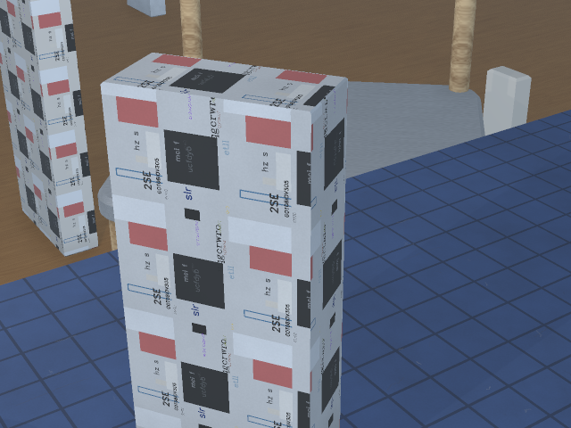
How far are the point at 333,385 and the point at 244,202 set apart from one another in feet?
0.356

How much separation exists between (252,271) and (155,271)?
4.6 centimetres

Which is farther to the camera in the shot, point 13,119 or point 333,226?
point 13,119

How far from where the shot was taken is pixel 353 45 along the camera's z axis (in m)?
2.995

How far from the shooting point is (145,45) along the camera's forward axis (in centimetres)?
301.3

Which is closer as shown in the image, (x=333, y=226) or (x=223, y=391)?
(x=333, y=226)

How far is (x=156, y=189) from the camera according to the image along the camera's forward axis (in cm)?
38.0

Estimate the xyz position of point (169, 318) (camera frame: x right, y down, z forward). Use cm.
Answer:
(-5.0, 4.5, 40.8)

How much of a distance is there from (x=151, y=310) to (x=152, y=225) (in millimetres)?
43

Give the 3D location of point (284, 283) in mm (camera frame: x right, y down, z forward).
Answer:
(-1, 27, 376)

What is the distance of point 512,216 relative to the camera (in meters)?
0.666

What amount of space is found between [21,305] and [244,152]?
27.0cm

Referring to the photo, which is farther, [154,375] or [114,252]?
[114,252]

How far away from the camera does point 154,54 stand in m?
0.396

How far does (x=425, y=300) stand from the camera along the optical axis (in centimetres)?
57.2

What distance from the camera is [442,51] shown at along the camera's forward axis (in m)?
2.941

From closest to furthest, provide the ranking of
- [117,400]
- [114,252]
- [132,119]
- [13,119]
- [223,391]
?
[132,119] < [223,391] < [117,400] < [114,252] < [13,119]

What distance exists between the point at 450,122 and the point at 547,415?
31.11 inches

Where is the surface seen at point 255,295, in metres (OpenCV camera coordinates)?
(-0.012, 0.033, 0.384)

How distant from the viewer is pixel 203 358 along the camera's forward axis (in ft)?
1.347

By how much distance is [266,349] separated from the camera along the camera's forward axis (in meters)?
0.395

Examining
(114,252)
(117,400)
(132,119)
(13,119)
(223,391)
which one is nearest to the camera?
(132,119)

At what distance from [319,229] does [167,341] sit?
0.092 metres
